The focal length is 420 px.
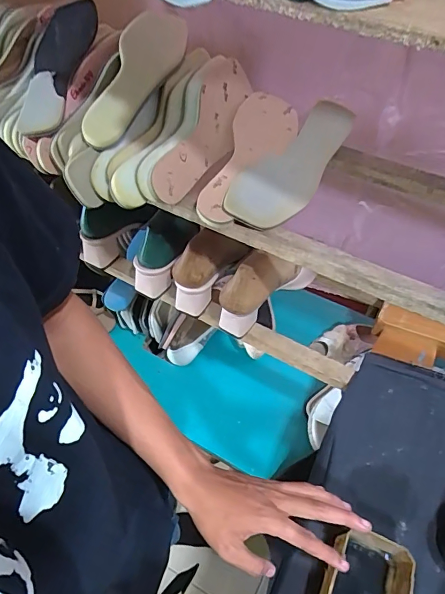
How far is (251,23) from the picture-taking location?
0.737 metres

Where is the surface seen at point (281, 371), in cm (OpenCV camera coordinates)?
(12.1, 15.8, 87.8)

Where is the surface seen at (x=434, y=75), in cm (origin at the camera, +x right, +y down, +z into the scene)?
(31.0, -32.2, 68.7)

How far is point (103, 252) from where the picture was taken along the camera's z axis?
0.719 meters

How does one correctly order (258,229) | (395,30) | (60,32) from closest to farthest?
(395,30)
(258,229)
(60,32)

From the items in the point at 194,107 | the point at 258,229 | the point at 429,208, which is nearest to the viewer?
the point at 258,229

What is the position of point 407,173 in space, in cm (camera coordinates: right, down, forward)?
(22.6, -14.9, 55.9)

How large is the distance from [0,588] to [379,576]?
15.94 inches

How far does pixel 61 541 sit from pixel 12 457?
0.101 meters

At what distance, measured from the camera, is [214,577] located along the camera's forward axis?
1.150 metres

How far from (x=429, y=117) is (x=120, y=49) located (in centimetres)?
50.1

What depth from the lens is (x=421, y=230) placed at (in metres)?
0.916

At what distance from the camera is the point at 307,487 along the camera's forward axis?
0.447 m

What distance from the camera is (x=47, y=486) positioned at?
0.286m

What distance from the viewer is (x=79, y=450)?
301mm

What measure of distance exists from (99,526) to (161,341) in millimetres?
583

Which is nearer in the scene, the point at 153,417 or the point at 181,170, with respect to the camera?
the point at 153,417

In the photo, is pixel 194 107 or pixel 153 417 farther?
pixel 194 107

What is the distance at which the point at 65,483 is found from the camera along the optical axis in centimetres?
29.9

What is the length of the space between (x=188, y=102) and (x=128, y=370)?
35.0 centimetres

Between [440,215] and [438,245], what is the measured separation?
0.073 m

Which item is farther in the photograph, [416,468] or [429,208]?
[429,208]

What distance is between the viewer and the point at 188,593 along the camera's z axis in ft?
3.710
